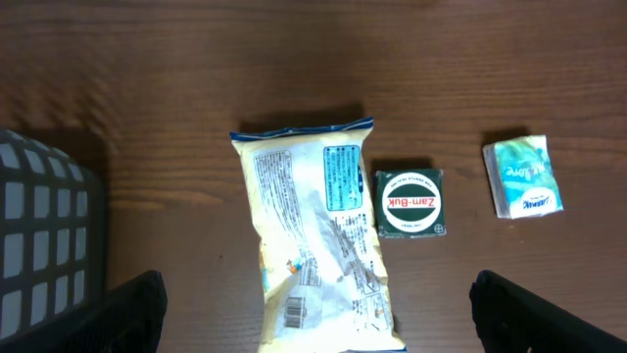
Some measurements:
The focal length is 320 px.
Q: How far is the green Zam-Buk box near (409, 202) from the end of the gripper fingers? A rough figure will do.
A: Roughly 0.22 m.
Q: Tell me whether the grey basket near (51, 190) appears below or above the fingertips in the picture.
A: In the picture, the grey basket near (51, 190) is above the fingertips.
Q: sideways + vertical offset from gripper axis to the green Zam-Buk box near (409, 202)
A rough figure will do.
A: It's 0.09 m to the right and 0.08 m down in the gripper's frame.
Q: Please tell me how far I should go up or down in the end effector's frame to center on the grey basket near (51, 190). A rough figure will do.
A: The up/down offset of the grey basket near (51, 190) from the tool axis, in the gripper frame, is 0.04 m down.
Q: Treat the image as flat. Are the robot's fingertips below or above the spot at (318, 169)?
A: The robot's fingertips appear below the spot at (318, 169) in the image.
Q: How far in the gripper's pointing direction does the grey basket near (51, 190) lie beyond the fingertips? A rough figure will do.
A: Close to 0.13 m.
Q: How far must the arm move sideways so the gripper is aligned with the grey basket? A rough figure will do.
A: About 0.20 m to the left.
